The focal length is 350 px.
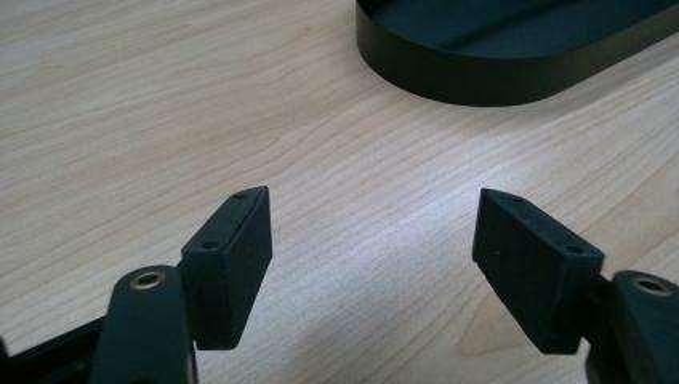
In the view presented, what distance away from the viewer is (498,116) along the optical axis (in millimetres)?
187

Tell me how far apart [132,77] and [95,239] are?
0.123 m

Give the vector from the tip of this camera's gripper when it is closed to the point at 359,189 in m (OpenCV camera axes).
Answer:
(0.000, -0.009, 0.049)

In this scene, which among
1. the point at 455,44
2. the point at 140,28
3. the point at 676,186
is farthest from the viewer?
the point at 140,28

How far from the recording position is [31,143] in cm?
19.4

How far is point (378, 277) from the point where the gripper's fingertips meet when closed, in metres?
0.036

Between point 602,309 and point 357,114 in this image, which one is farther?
point 357,114

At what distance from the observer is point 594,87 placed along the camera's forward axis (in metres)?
0.196

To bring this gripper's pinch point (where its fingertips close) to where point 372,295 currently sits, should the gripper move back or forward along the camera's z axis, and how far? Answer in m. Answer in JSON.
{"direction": "forward", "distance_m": 0.020}

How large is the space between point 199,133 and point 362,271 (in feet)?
0.392

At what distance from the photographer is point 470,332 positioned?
12.3 cm

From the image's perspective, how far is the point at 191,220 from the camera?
0.158m

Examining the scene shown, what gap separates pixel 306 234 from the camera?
0.150 metres

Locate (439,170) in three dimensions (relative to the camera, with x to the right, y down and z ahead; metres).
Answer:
(0.048, -0.011, 0.167)

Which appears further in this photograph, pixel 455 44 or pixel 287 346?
pixel 455 44

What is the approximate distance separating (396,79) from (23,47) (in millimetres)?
277

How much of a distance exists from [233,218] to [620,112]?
0.207 meters

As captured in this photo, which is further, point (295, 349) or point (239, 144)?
point (239, 144)

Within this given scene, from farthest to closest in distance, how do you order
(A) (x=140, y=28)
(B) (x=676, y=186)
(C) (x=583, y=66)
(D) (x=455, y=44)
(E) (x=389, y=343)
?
(A) (x=140, y=28), (D) (x=455, y=44), (C) (x=583, y=66), (B) (x=676, y=186), (E) (x=389, y=343)

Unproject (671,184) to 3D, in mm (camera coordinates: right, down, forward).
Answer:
(148, -3, 154)

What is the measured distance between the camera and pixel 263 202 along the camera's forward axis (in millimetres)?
93

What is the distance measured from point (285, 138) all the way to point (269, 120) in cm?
1.7

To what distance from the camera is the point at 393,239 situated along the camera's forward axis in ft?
0.481

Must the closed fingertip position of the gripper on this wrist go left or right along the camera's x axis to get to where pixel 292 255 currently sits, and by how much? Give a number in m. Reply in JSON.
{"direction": "left", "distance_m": 0.029}

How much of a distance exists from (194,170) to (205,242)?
118mm

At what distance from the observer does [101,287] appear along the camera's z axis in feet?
0.463

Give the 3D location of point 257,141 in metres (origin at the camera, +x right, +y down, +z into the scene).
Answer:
(-0.044, -0.027, 0.185)
